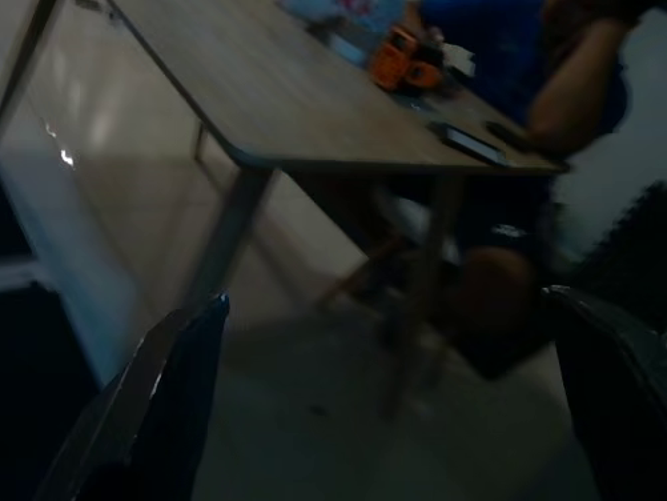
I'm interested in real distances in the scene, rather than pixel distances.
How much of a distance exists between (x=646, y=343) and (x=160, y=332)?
0.08 metres

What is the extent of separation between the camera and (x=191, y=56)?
0.60 m

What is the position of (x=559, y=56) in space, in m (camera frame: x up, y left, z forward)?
(0.375, -0.438, 1.023)

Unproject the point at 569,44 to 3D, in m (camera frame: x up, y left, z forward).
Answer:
(0.386, -0.442, 0.989)

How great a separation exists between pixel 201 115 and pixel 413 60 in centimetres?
40.9

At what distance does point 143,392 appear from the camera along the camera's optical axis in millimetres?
77

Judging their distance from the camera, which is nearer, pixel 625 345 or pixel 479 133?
pixel 625 345

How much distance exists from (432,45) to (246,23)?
0.932ft

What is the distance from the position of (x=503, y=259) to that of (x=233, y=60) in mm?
676

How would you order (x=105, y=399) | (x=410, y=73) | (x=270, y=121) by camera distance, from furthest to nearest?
(x=410, y=73)
(x=270, y=121)
(x=105, y=399)

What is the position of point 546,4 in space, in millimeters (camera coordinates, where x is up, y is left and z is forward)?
(466, -404, 997)

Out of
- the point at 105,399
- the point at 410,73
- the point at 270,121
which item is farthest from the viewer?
the point at 410,73

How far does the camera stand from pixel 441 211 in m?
0.98

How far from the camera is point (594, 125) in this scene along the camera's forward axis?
0.90 metres

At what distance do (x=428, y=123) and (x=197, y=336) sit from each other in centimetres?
73.3

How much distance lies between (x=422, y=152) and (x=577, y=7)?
1.746 feet

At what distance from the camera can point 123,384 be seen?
79 mm

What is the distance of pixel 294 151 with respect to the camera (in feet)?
1.72

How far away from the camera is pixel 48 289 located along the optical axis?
120.9cm

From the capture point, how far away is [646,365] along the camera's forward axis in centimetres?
8.0

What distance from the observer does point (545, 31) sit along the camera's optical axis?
1031 millimetres

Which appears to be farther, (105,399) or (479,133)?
(479,133)
